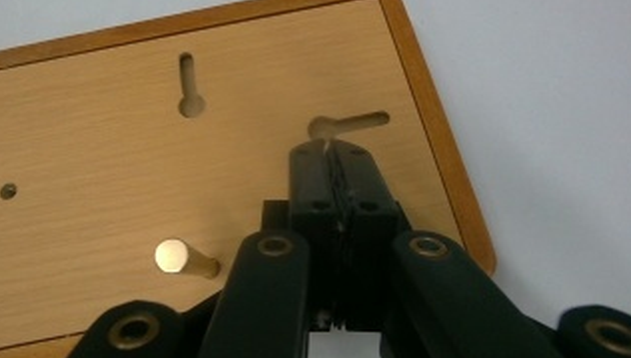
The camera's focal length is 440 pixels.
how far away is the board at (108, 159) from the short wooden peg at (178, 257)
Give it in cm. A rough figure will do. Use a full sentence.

In the real scene, the short wooden peg at (178, 257) and the board at (108, 159) are separated by 7cm, point to point.

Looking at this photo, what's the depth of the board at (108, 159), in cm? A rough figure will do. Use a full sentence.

The distance between the lens and the board at (108, 159) is 15cm.

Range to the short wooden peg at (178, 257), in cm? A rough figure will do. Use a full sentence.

Along the camera's viewing axis, the short wooden peg at (178, 257) is 9cm out.

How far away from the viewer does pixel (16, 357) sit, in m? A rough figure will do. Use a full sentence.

The range from the camera to pixel (16, 357) is 0.12m.

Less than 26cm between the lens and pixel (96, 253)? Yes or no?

yes

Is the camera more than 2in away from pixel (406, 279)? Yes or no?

yes

